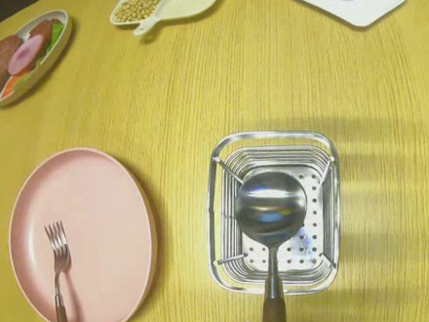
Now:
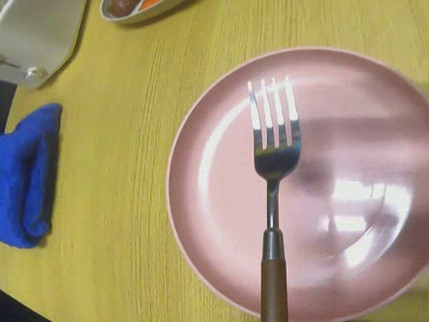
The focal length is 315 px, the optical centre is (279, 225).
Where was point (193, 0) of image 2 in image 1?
[37, 87]
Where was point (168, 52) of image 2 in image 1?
[18, 137]
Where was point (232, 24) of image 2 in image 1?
[54, 116]
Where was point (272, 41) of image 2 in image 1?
[72, 134]
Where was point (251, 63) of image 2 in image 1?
[47, 164]
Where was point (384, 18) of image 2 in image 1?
[144, 105]
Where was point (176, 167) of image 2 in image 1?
[15, 236]
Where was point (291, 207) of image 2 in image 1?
[74, 262]
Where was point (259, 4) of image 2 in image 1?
[73, 95]
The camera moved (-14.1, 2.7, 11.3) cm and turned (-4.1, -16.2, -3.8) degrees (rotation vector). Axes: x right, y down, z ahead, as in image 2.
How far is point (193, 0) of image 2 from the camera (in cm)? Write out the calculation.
In image 1: (37, 87)
Lens distortion: too large to triangulate
Depth by eye ≈ 27.1 cm
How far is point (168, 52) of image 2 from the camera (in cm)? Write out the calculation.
In image 1: (18, 137)
Lens distortion: too large to triangulate
Depth by eye ≈ 27.7 cm
